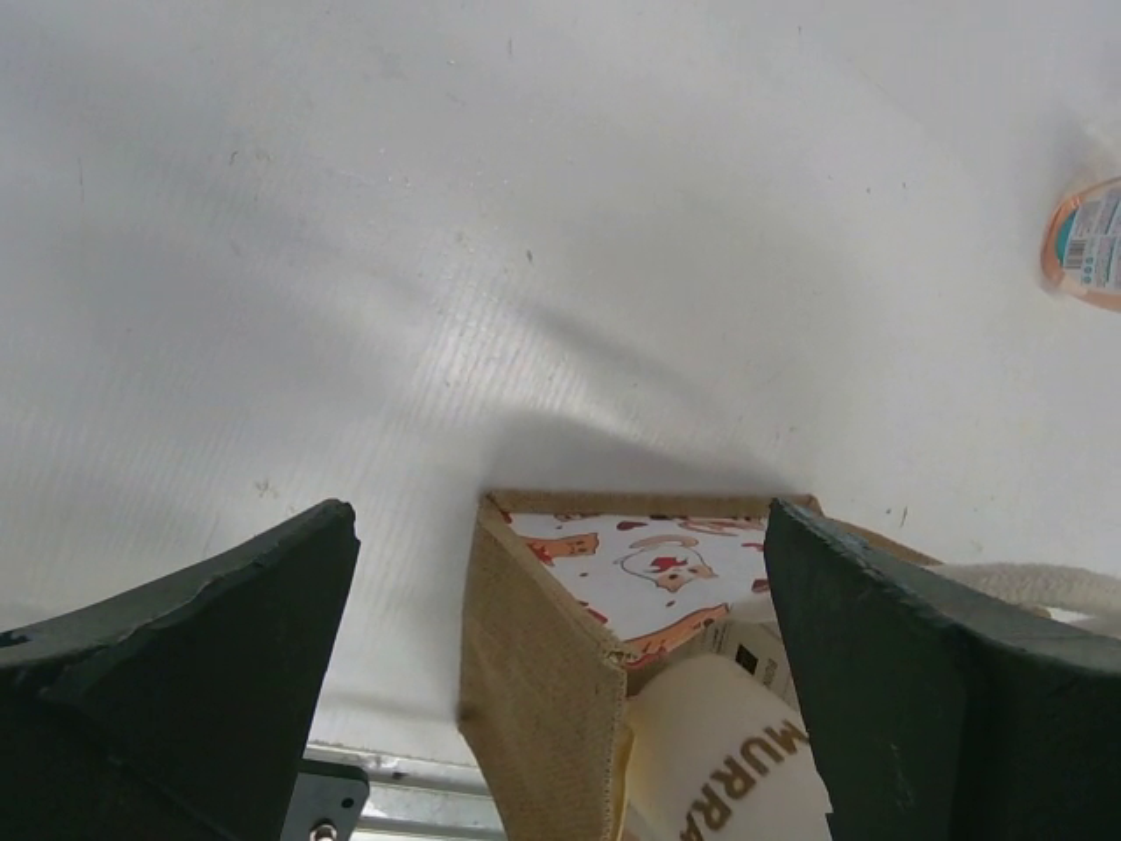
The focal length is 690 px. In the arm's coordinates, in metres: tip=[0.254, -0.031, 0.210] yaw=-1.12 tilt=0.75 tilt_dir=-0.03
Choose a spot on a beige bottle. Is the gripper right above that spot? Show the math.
Beige bottle: at (1079, 254)
Where the gripper would land: (405, 379)
Offset right in the picture ≈ 0.412 m
Offset up in the picture ≈ 0.059 m
Picture right, in the arm's axes = (cos(yaw), sin(yaw)) = (cos(-1.12), sin(-1.12)) = (0.436, -0.900)
Picture up, in the arm's axes = (-sin(yaw), cos(yaw)) = (0.900, 0.436)
Move = offset right × picture right + offset up × picture up = 0.412 × (0.436, -0.900) + 0.059 × (0.900, 0.436) = (0.233, -0.345) m
Target = tip + move = (0.254, -0.031) + (0.233, -0.345) = (0.487, -0.376) m
Distance to move = √(0.233² + (-0.345)²) = 0.416 m
Lined up (within 0.02 m)? 0.416 ≥ 0.02, so no
